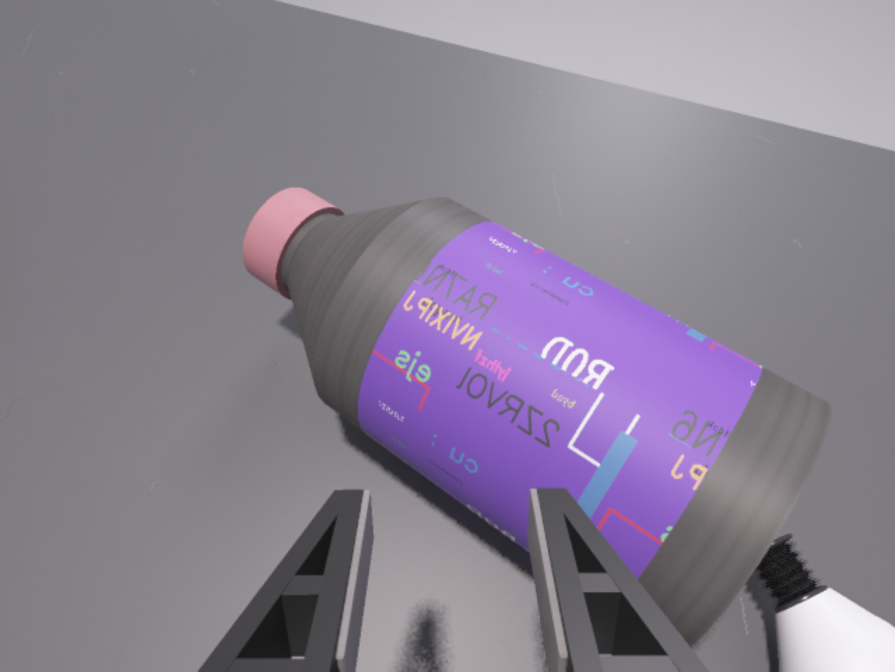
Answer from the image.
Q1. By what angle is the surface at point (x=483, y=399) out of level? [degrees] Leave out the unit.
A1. 37

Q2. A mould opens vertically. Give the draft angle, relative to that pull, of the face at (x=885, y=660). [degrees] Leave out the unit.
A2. 79

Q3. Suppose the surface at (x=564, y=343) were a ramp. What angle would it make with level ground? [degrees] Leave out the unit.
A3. 4

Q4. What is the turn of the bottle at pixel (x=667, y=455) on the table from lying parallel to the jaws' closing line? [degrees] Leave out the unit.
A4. 37

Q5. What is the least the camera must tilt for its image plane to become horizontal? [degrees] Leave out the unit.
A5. 31

